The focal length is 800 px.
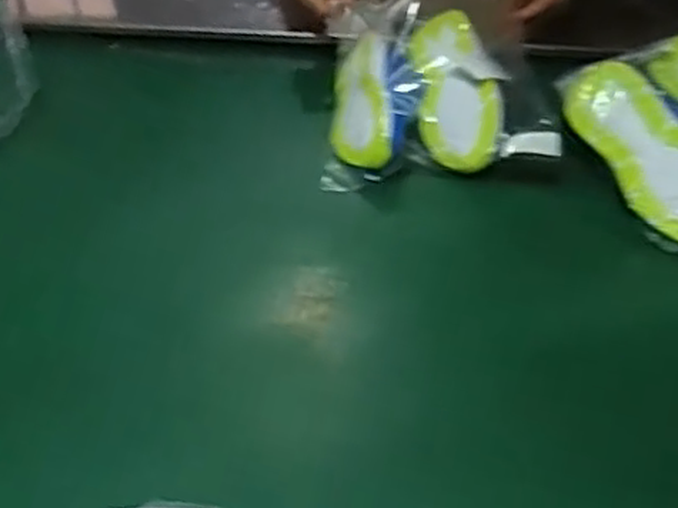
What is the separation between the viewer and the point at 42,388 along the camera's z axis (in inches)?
30.98

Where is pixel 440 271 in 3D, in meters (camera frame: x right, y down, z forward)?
(0.107, 0.019, 0.879)

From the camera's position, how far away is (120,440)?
2.679ft

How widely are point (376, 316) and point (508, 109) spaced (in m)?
0.267

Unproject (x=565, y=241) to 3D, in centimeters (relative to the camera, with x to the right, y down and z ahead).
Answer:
(22.5, -1.3, 83.8)

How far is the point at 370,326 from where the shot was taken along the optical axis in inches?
35.24

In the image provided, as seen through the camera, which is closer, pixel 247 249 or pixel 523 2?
pixel 247 249

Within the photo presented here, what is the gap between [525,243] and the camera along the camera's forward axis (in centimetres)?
85.3

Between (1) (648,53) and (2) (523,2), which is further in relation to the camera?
(2) (523,2)

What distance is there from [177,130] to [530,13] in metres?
0.455

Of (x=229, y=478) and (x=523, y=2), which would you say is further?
(x=523, y=2)

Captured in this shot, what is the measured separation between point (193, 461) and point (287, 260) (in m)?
0.240

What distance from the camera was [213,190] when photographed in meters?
0.877

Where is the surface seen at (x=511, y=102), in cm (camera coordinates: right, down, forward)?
(18.5, -16.5, 89.4)

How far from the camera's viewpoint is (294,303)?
881 mm

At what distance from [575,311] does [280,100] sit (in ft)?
1.349

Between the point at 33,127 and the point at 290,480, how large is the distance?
491 mm

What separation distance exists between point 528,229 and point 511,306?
8.5 centimetres

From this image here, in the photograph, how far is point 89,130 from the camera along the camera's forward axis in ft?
2.881

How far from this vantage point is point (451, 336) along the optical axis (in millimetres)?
891

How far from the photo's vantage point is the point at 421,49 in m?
0.944
